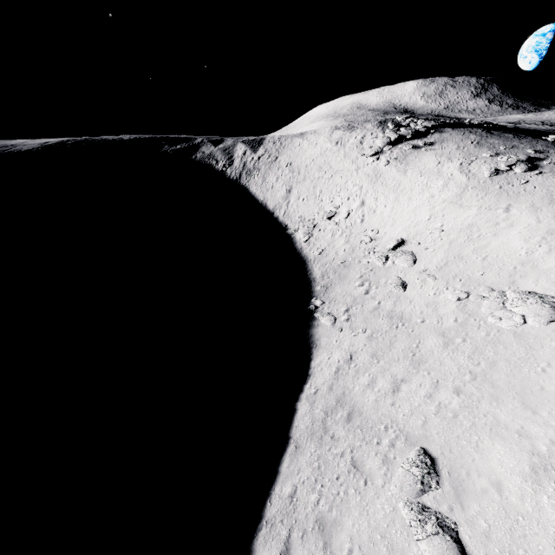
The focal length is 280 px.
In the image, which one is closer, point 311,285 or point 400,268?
point 400,268

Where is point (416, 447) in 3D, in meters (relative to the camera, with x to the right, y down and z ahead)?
(4.75, 5.81, 9.47)

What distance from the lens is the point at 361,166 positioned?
33.0 m

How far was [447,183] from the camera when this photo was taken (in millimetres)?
26328

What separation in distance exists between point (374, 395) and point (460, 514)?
16.4ft

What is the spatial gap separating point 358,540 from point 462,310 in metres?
12.3

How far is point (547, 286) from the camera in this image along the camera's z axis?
46.3 feet

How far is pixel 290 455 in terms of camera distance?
10445 millimetres

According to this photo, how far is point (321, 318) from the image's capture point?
19047 mm

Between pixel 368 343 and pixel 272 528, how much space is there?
9.80 meters

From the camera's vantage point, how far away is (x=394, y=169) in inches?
1209

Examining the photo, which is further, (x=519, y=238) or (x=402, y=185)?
(x=402, y=185)

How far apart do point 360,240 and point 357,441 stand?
18909 mm

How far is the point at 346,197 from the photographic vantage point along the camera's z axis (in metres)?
30.9

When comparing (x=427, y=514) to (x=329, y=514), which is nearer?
(x=427, y=514)

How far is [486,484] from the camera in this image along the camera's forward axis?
795cm

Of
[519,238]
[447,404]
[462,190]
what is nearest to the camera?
[447,404]

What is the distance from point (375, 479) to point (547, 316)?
1075 centimetres

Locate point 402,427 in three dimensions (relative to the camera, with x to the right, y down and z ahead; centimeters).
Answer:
(470, 561, 1041)

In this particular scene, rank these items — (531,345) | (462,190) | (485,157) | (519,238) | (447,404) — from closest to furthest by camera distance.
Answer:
(447,404) → (531,345) → (519,238) → (462,190) → (485,157)

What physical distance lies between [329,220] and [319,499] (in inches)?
989

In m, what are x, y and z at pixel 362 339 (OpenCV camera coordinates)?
(4.95, 3.60, 16.09)

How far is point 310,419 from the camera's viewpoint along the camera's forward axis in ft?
39.0
